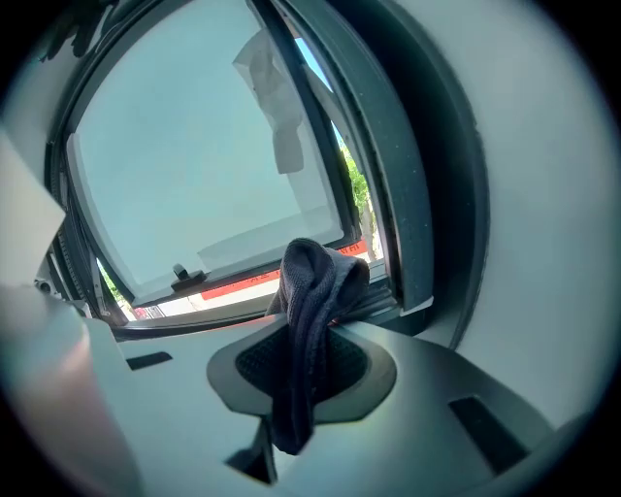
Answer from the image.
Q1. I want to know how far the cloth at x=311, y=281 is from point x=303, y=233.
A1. about 20.9 cm

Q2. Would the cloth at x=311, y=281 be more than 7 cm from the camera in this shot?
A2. yes

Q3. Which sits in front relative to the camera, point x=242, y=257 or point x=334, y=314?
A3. point x=334, y=314

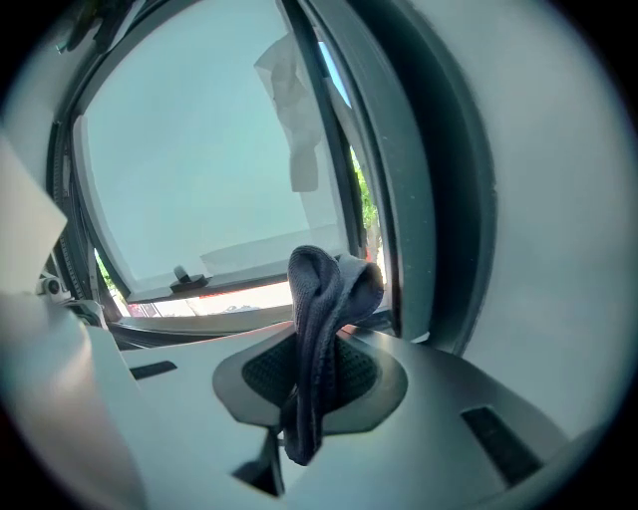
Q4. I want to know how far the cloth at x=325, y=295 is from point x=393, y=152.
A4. about 9.2 cm

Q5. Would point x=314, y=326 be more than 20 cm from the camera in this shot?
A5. no

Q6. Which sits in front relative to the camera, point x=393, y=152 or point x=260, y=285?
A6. point x=393, y=152

